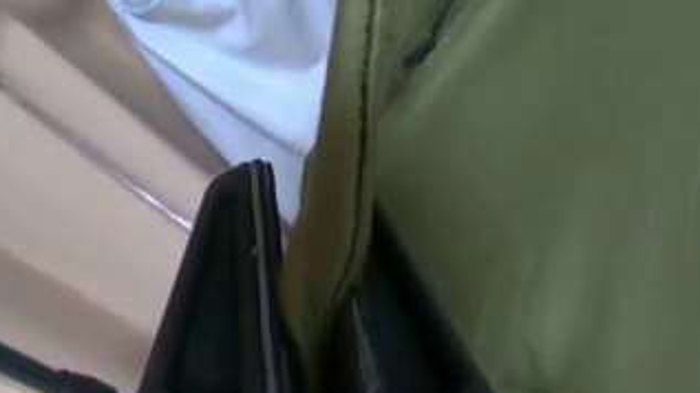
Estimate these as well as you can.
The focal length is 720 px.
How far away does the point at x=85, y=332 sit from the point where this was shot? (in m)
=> Its depth is about 0.770 m.
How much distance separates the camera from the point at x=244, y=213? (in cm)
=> Its depth is about 11.7 cm.
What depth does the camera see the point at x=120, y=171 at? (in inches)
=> It's about 26.4 in away.
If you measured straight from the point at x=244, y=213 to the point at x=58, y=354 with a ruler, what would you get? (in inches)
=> Around 27.7 in.
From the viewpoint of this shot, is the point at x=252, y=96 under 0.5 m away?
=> nope
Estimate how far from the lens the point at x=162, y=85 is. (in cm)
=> Somewhere near 69.6 cm.
